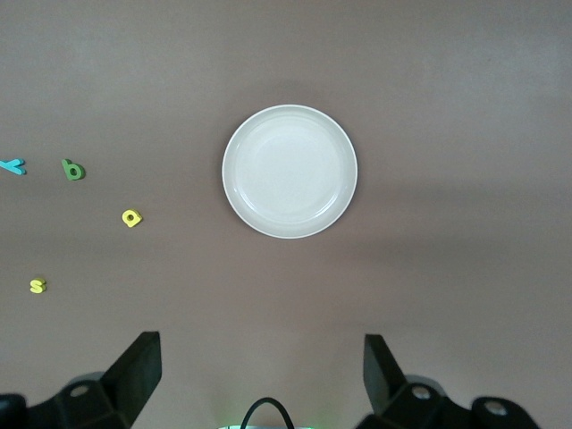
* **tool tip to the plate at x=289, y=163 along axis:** 37 centimetres.
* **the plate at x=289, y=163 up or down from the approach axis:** Up.
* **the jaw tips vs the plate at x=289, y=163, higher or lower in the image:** Lower.
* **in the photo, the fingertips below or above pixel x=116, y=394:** Above.
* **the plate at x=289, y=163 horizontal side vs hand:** Right.
